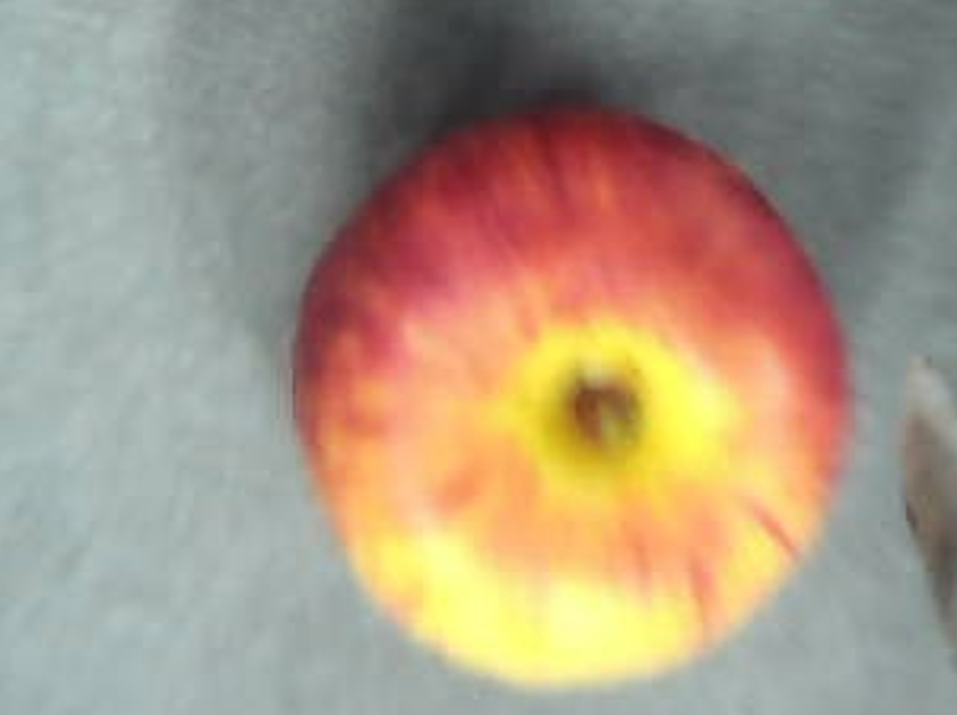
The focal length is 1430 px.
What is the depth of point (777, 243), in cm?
17.4
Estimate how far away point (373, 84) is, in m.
0.23
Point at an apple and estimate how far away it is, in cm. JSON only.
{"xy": [570, 386], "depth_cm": 17.0}
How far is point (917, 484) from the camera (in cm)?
13.2
